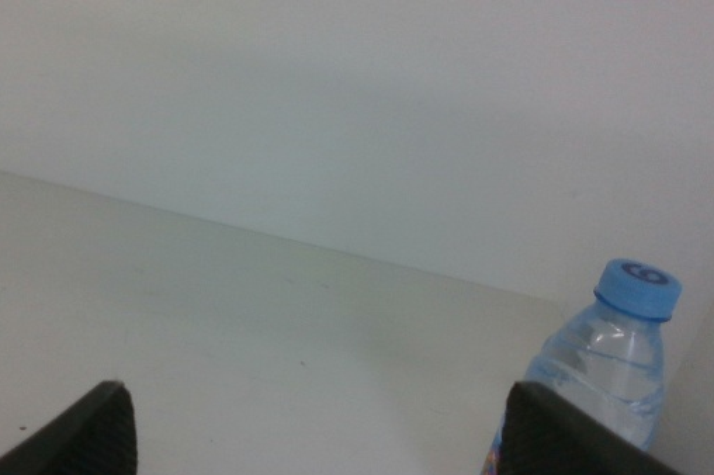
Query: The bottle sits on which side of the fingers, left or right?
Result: right
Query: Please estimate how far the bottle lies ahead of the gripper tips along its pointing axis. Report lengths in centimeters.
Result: 13.9
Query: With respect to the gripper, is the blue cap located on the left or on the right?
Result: right
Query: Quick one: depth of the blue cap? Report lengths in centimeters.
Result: 25.4
